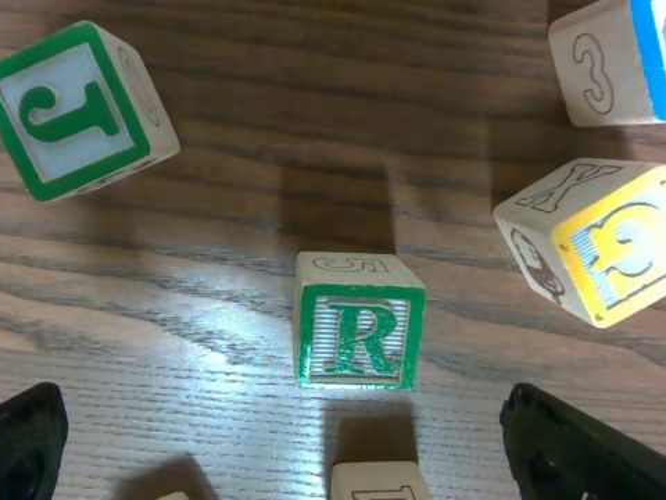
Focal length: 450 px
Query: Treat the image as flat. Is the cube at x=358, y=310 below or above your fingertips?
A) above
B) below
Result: A) above
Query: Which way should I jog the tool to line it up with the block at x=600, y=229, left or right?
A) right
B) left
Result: A) right
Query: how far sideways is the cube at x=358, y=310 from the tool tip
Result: right 0.019 metres
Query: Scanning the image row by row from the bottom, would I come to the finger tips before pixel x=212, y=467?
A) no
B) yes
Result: A) no
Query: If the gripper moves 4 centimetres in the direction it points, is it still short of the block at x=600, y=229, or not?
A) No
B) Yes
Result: A) No
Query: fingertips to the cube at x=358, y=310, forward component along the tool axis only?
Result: 0.019 metres
